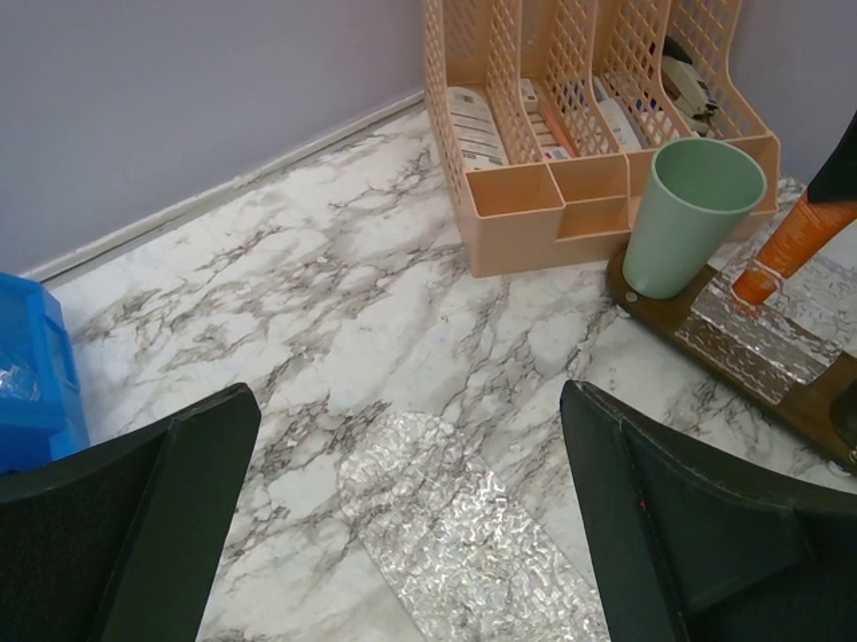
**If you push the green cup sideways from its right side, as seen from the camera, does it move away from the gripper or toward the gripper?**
toward the gripper

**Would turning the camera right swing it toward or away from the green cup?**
toward

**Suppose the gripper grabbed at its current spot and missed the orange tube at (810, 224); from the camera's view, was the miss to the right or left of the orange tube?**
left

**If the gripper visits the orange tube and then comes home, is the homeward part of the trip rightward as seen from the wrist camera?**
no

